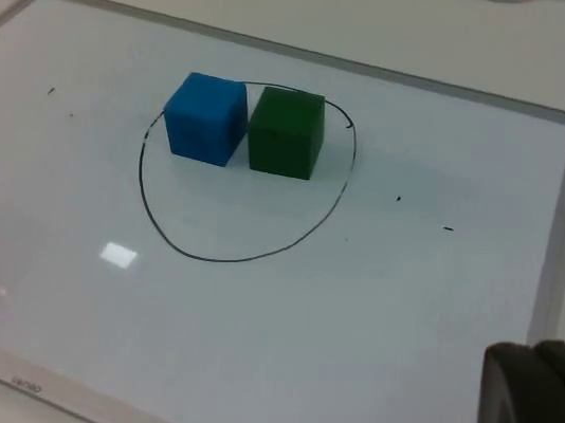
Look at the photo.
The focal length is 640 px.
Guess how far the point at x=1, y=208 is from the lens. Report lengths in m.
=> 0.499
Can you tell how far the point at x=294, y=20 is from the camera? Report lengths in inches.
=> 26.2
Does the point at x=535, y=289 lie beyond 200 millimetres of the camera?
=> yes
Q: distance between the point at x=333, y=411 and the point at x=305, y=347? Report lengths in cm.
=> 4.6
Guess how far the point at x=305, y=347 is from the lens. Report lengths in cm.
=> 41.3
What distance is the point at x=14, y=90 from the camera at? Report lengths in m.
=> 0.595
